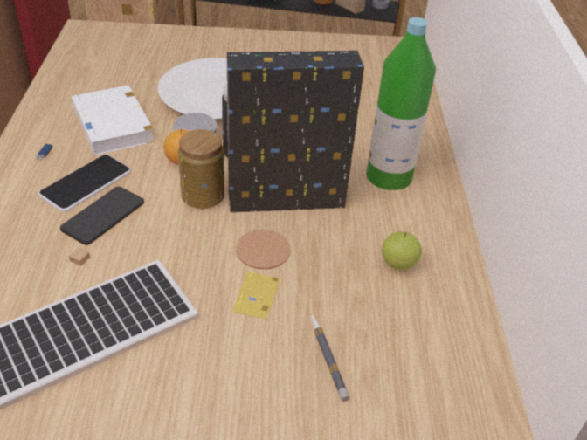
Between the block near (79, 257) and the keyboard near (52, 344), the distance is 17.3 cm.
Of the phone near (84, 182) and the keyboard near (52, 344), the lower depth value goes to the keyboard.
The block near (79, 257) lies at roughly 106.8 cm from the camera.
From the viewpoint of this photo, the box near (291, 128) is 107.9 cm away.
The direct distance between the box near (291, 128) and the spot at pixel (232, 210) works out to 19.3 cm.
